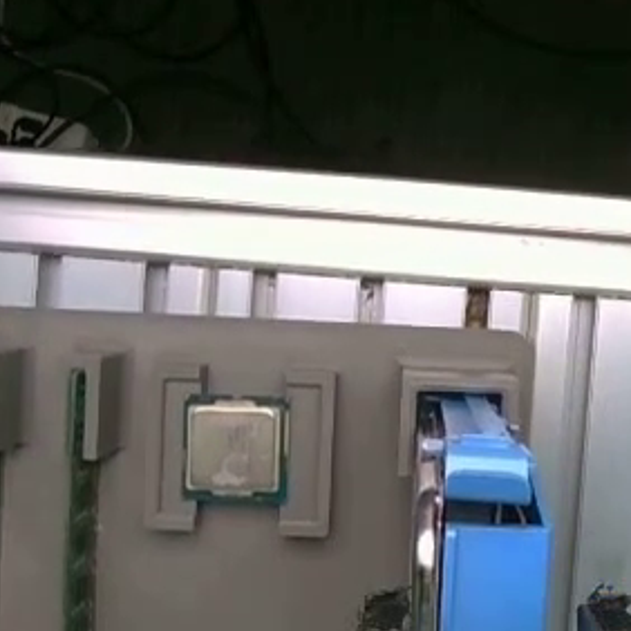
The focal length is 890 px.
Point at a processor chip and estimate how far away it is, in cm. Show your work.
Location: (238, 446)
Opposite edges: (181, 447), (286, 451)
Size in the image = sqrt((286 - 181)^2 + (451 - 447)^2) = 105 px
Real size: about 3.7 cm
Depth = focal length * real size / size in the image = 890 * 3.7 / 105 = 31.4 cm
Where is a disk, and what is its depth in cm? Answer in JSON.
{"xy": [479, 560], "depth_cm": 17.3}
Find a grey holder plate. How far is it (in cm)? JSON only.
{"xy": [334, 359], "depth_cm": 32.3}
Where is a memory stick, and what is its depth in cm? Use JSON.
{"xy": [83, 560], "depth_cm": 30.8}
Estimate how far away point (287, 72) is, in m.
1.145
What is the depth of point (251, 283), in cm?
32.9
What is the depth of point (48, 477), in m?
0.320
